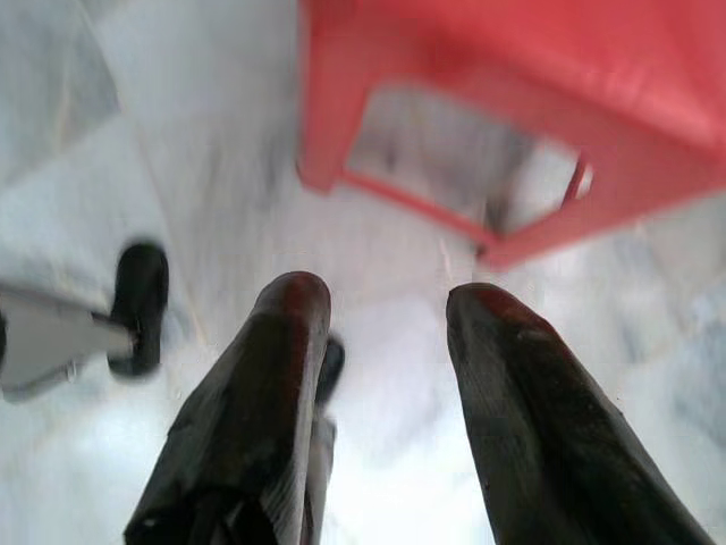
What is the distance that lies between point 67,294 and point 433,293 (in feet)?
1.705

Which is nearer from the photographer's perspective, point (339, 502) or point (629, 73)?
point (629, 73)

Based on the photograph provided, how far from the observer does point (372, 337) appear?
655mm

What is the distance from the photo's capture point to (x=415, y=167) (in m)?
0.646

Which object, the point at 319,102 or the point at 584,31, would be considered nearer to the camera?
the point at 584,31

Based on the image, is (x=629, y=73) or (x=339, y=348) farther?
(x=339, y=348)

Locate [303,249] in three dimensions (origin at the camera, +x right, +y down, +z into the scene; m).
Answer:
(-0.080, -0.027, 0.648)

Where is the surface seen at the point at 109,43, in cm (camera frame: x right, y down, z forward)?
(-35.2, -31.7, 63.8)

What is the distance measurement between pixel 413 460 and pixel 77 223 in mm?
587

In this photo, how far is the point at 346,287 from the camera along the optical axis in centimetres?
65.2

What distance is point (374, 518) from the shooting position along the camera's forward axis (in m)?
0.650

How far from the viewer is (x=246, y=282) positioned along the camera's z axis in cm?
65.0

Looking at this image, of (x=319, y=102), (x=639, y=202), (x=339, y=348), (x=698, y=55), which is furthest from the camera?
(x=339, y=348)

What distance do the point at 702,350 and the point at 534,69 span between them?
653mm

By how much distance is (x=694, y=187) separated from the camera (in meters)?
0.268

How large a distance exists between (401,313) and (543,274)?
21.6cm

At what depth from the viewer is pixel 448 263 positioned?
0.653m

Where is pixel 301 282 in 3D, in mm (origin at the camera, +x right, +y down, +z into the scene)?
(-12, 3, 90)

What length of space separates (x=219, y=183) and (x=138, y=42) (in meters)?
0.228

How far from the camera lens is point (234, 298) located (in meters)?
0.652

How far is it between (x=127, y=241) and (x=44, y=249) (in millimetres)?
119

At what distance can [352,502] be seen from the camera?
64.7cm

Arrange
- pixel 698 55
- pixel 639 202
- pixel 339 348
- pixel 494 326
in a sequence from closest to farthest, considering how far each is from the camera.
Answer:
pixel 494 326 < pixel 698 55 < pixel 639 202 < pixel 339 348
